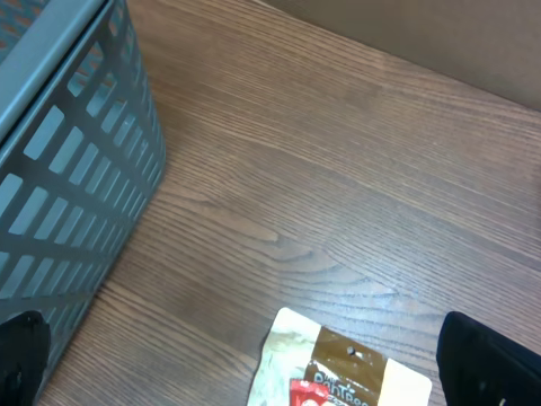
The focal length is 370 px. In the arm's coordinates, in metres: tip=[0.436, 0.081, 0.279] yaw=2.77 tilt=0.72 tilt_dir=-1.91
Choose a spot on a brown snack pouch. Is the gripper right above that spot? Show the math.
Brown snack pouch: pixel (309, 354)
Going straight down, the gripper lands at: (243, 311)
Error right in the image: about 0.063 m
Error up in the image: about -0.039 m
Image right, in the arm's axes = (cos(yaw), sin(yaw)) = (cos(2.77), sin(2.77)) = (-0.932, 0.363)
Image up, in the arm's axes = (-sin(yaw), cos(yaw)) = (-0.363, -0.932)
Move = error right * image right + error up * image up = 0.063 * (-0.932, 0.363) + (-0.039) * (-0.363, -0.932) = (-0.045, 0.059) m
New position = tip + move = (0.436, 0.081) + (-0.045, 0.059) = (0.391, 0.140) m
Length of the move = sqrt((-0.045)^2 + 0.059^2) = 0.074 m
Lined up (within 0.02 m)? 0.074 >= 0.02, so no
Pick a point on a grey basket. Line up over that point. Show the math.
Grey basket: pixel (16, 208)
Going straight down, the gripper lands at: (243, 311)
Error right in the image: about -0.114 m
Error up in the image: about 0.052 m
Image right, in the arm's axes = (cos(yaw), sin(yaw)) = (cos(2.77), sin(2.77)) = (-0.932, 0.363)
Image up, in the arm's axes = (-sin(yaw), cos(yaw)) = (-0.363, -0.932)
Move = error right * image right + error up * image up = -0.114 * (-0.932, 0.363) + 0.052 * (-0.363, -0.932) = (0.087, -0.090) m
New position = tip + move = (0.436, 0.081) + (0.087, -0.090) = (0.523, -0.009) m
Length of the move = sqrt(0.087^2 + (-0.090)^2) = 0.125 m
Lined up before moving (within 0.02 m)? 0.125 >= 0.02, so no
